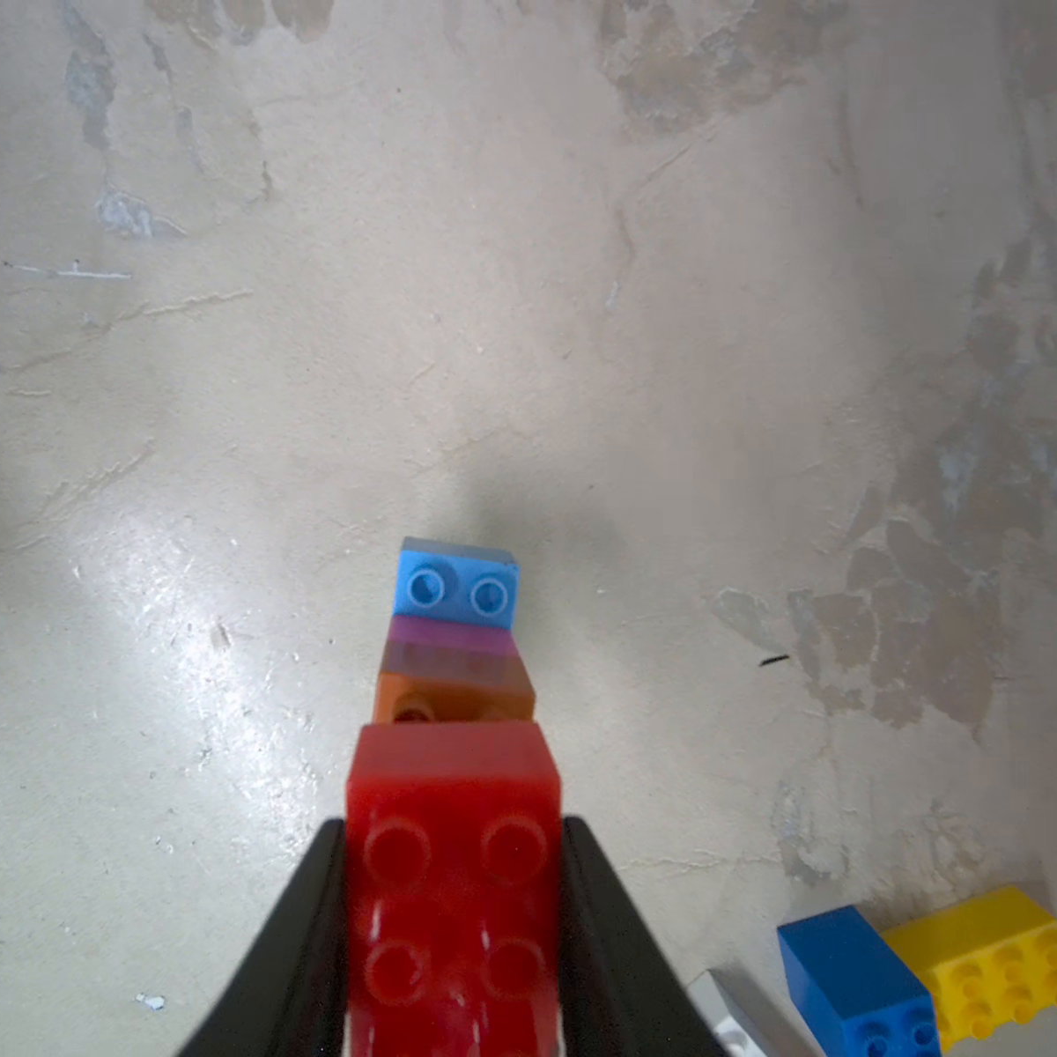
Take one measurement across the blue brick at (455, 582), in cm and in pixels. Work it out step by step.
True size ≈ 3.0 cm
Edges: (398, 575), (517, 591)
Apparent size = sqrt((517 - 398)^2 + (591 - 575)^2) = 120 px
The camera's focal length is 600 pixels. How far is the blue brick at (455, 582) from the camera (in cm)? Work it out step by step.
Distance = focal length * true size / apparent size = 600 * 3.0 / 120 = 15.0 cm
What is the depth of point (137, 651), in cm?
21.2
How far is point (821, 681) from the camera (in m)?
0.225
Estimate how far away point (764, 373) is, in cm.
21.0
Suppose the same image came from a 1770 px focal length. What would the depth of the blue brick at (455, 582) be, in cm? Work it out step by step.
Distance = focal length * true size / apparent size = 1770 * 3.0 / 120 = 44.2 cm
